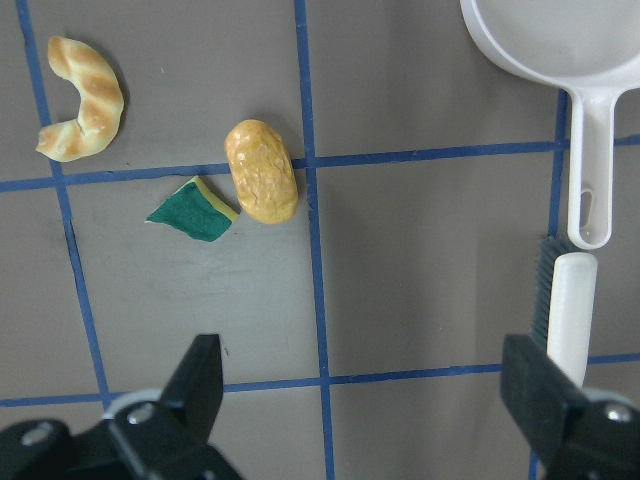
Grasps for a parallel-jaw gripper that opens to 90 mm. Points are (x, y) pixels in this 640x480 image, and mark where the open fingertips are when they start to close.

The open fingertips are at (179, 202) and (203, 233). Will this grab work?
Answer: No

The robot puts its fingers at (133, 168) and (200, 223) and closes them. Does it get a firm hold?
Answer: No

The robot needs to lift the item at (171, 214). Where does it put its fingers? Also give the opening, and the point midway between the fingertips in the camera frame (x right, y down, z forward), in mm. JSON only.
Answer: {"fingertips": [[172, 179], [218, 249]], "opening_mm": 78, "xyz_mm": [-122, -22, 437]}

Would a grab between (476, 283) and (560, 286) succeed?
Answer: No

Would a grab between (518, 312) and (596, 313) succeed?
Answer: Yes

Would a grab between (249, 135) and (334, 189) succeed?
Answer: No

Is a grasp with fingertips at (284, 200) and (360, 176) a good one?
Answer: No

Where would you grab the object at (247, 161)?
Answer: [[225, 181], [303, 163]]

